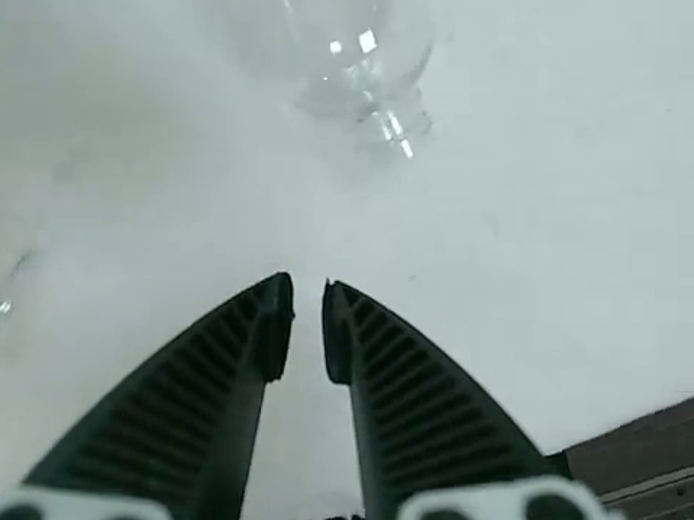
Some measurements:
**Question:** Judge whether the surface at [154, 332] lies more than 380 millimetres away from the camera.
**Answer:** No.

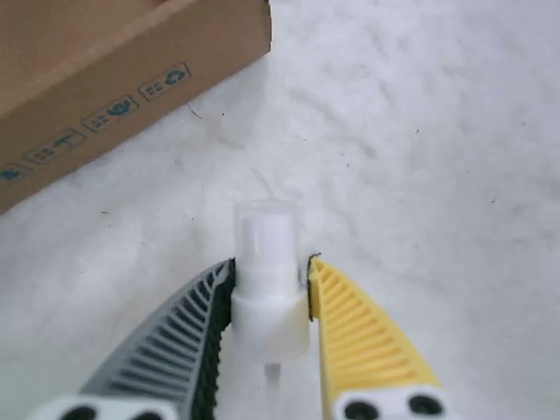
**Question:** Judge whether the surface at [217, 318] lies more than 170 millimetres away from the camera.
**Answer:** No.

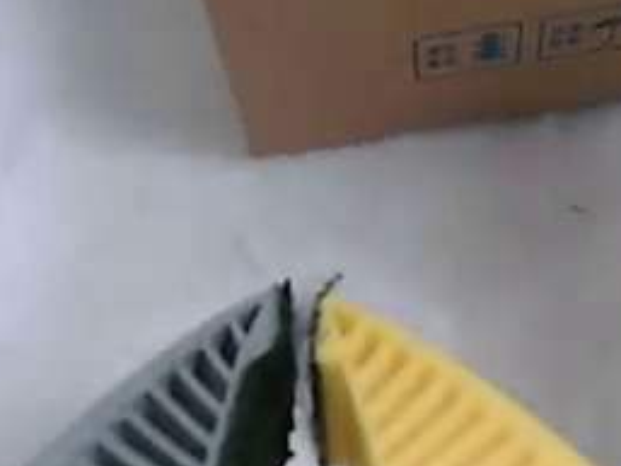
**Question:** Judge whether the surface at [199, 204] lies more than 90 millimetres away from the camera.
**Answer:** Yes.

